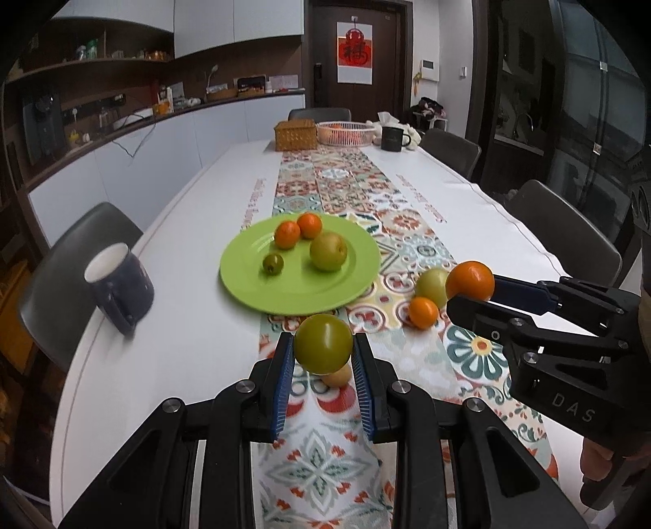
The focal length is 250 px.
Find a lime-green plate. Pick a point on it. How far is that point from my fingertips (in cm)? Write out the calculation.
Where the fingertips would meet: at (322, 341), depth ≈ 13.1 cm
Lime-green plate: at (301, 289), depth ≈ 31.1 cm
Ahead = object depth - fingertip depth = 31.1 - 13.1 = 18.0 cm
Right of the fingertips ≈ -2.6 cm
Down from the fingertips ≈ -1.9 cm
Distance = √(ahead² + right² + down²) = √(18.0² + (-2.6)² + (-1.9)²) = 18.3 cm
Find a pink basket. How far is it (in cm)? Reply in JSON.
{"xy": [330, 133], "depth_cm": 88.5}
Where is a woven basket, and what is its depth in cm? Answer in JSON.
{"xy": [297, 134], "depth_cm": 82.2}
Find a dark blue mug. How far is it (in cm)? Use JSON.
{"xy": [118, 280], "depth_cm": 22.9}
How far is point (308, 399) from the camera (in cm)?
21.1
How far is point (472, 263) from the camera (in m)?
0.14
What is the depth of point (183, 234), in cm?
43.4
